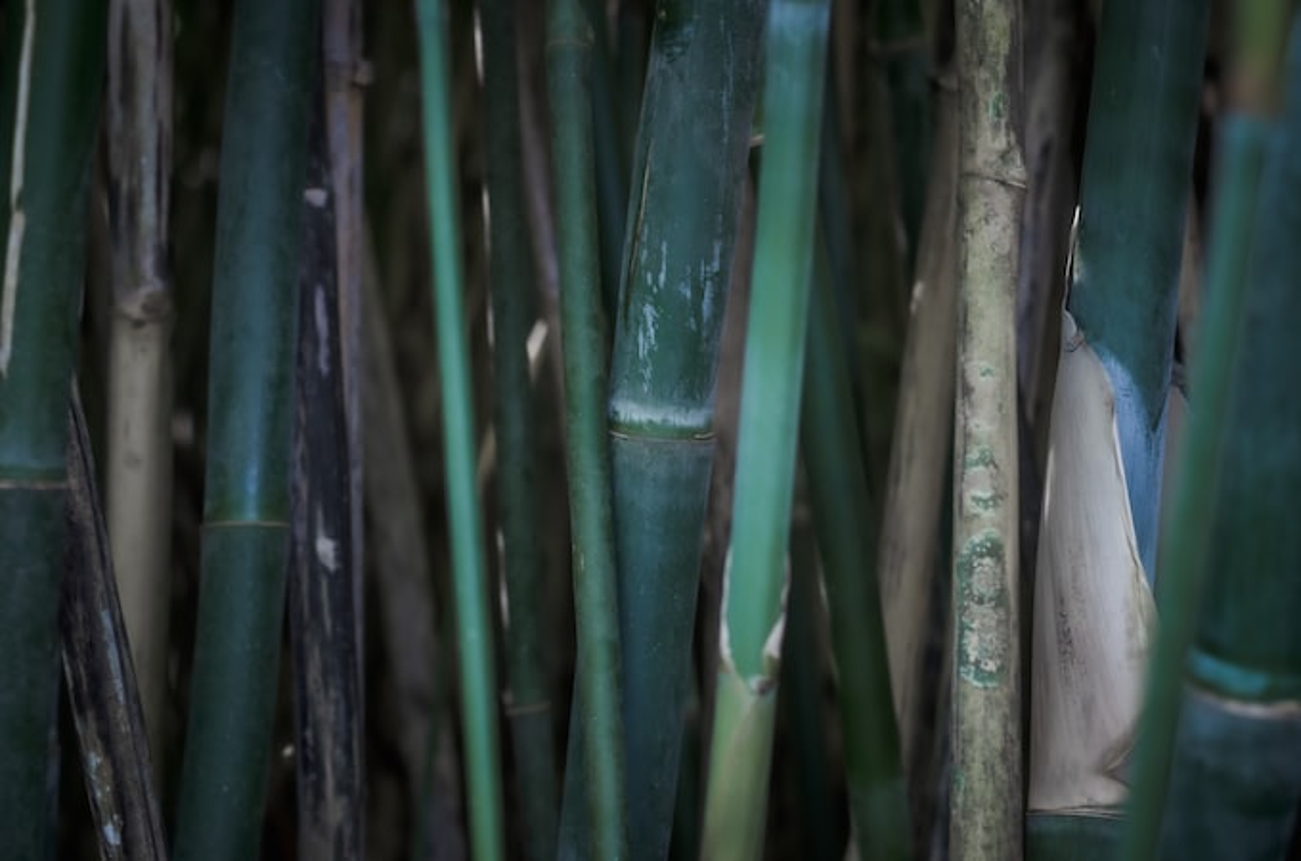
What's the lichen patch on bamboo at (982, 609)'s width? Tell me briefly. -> Around 0.019 metres across.
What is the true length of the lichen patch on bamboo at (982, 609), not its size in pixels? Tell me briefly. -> close to 0.066 metres
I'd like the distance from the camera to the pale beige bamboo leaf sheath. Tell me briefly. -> 0.956 metres or so.
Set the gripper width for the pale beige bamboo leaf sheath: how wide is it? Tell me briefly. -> I'd estimate 0.050 metres.
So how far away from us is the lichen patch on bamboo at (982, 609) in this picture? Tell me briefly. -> The camera is 0.952 metres from the lichen patch on bamboo at (982, 609).
